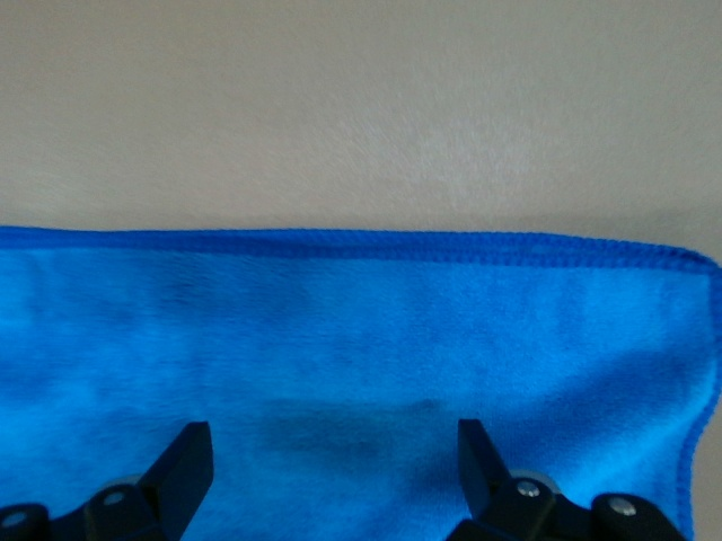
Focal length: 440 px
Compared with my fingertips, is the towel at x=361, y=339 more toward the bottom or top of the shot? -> top
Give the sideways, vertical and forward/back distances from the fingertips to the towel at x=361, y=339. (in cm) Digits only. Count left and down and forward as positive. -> (-1.0, -3.5, +0.1)
